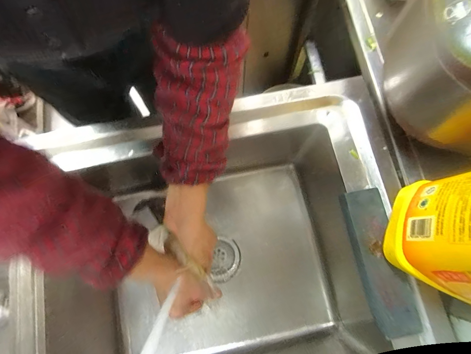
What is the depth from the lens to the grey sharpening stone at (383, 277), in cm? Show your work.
Opposite edges: (355, 191), (403, 336)
Real span parallel to the image plane ≈ 22.2 cm
Apparent span = √((403 - 355)² + (336 - 191)²) = 153 px
Focal length ≈ 250 px
Depth = focal length · real span / apparent span = 250 · 22.2 / 153 = 36.3 cm
